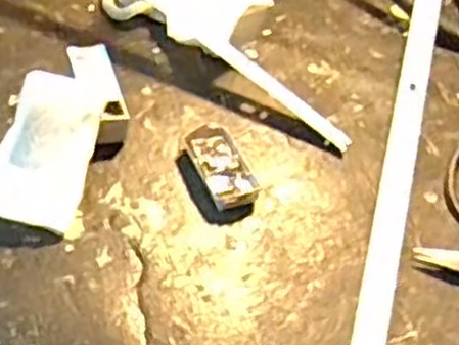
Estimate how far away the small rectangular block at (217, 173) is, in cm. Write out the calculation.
Endpoints: (200, 127), (242, 208)
Real span ~ 4.7 cm
Apparent span = sqrt((242 - 200)**2 + (208 - 127)**2) = 91 px
Focal length ~ 800 px
Depth = focal length * real span / apparent span = 800 * 4.7 / 91 = 41.3 cm
